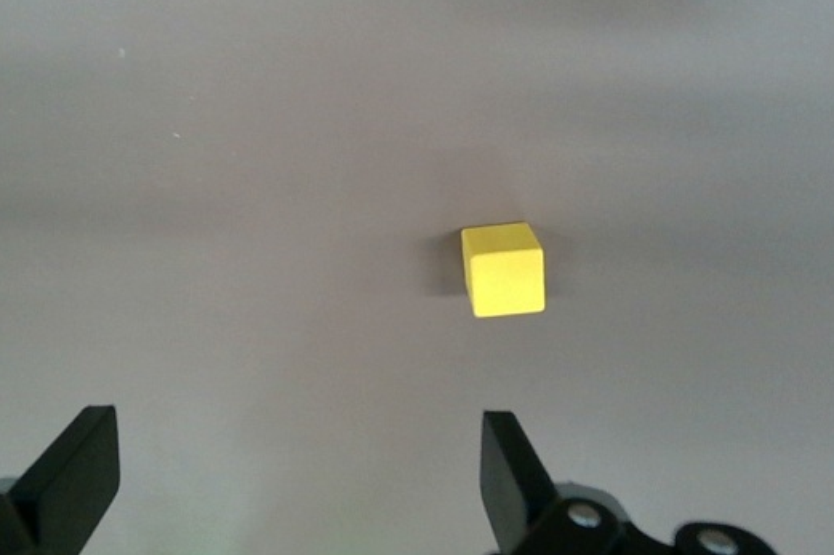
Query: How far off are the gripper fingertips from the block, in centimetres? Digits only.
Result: 29
